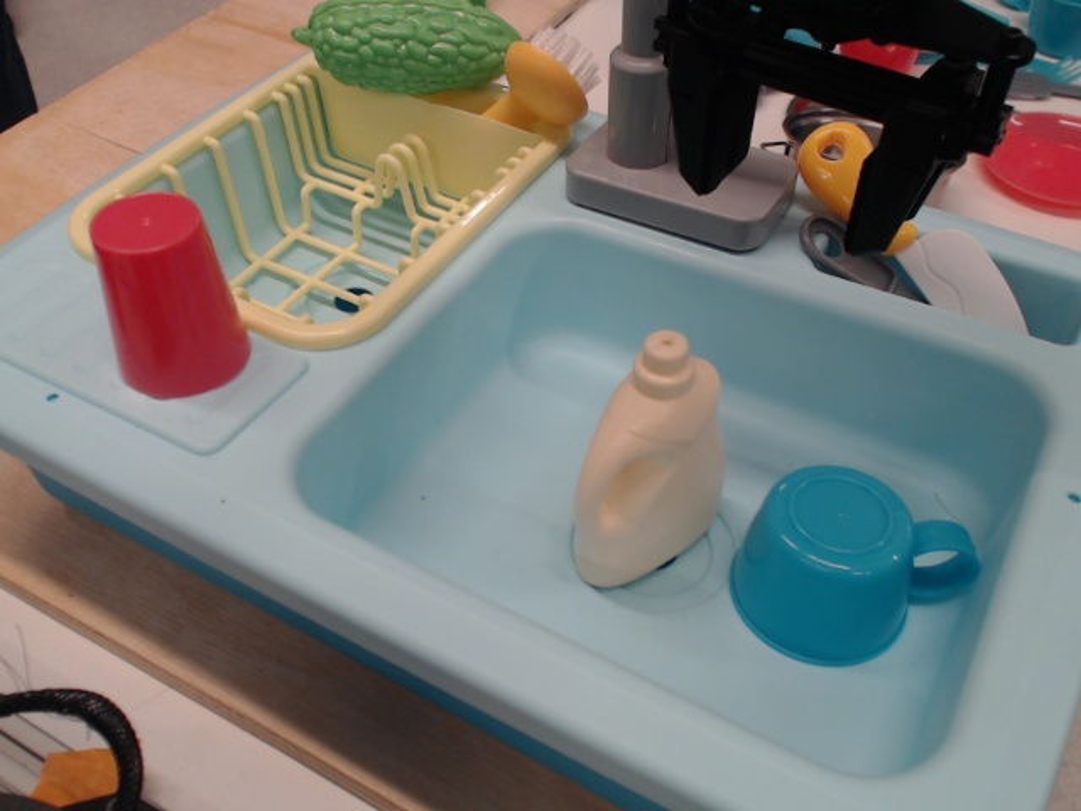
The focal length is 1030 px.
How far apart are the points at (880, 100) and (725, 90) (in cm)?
4.7
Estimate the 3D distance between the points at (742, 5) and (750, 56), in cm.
1.8
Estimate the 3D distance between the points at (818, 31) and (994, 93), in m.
0.045
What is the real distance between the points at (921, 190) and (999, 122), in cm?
2.4
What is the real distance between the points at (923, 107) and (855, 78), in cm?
2.3
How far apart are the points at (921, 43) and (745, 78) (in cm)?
5.4
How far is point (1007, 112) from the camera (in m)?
0.257
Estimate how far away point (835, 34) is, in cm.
25.6
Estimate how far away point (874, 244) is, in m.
0.289
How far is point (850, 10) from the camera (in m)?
0.251
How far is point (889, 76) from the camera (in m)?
0.270
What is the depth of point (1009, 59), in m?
0.241
